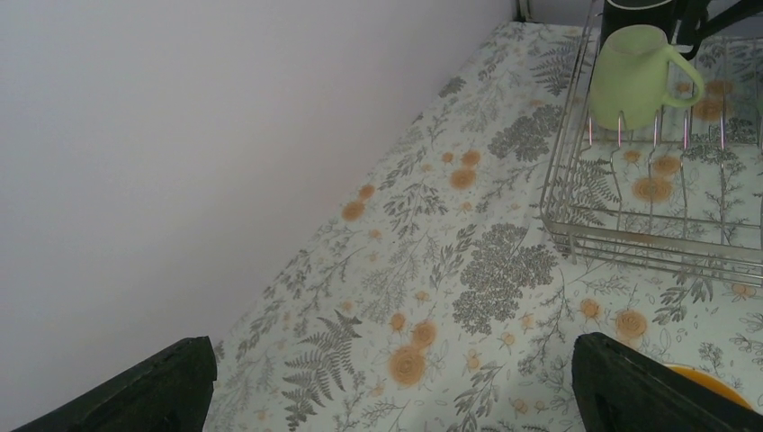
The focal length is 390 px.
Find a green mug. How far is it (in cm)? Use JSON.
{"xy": [637, 54], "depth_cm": 42.7}
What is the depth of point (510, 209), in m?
0.525
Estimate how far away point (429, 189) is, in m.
0.599
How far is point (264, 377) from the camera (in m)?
0.519
